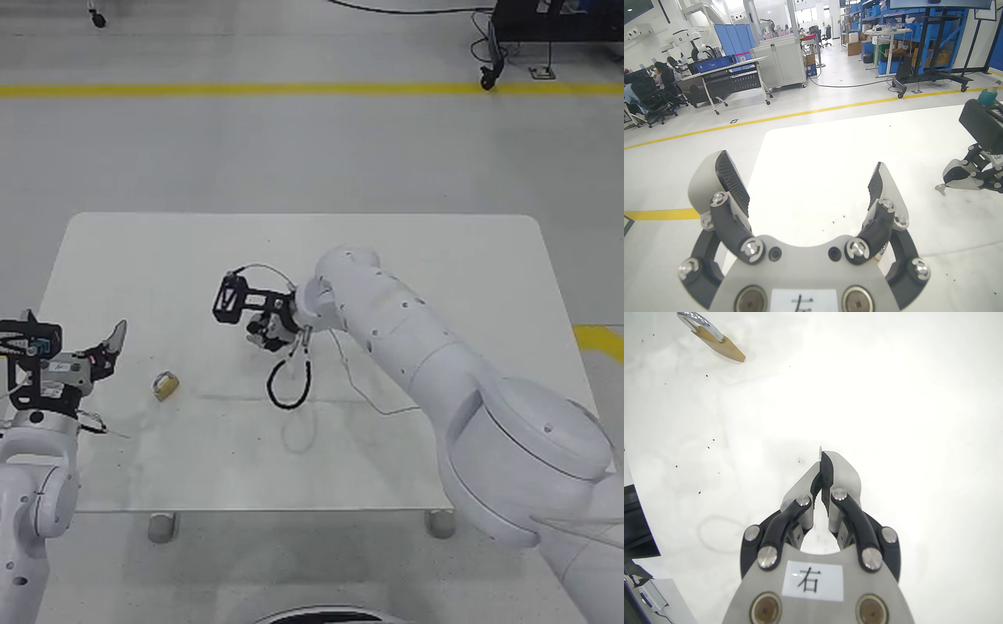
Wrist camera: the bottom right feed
Operator: What's the z-distance of the lock at (718, 345) from the camera?
Robot: Roughly 13.1 centimeters.
Operator: distance from camera to pixel (785, 411)?
Robot: 16.1 centimeters from the camera.
Operator: Which object lies further away from the lens, pixel (665, 490) or pixel (906, 335)?
Robot: Pixel (665, 490), I'd say.
Operator: Say how far pixel (784, 436) is from the lock at (718, 345).
Robot: About 11.2 centimeters apart.
Operator: Distance of pixel (861, 474) from camera < 10 centimeters? Yes or no?
Robot: no
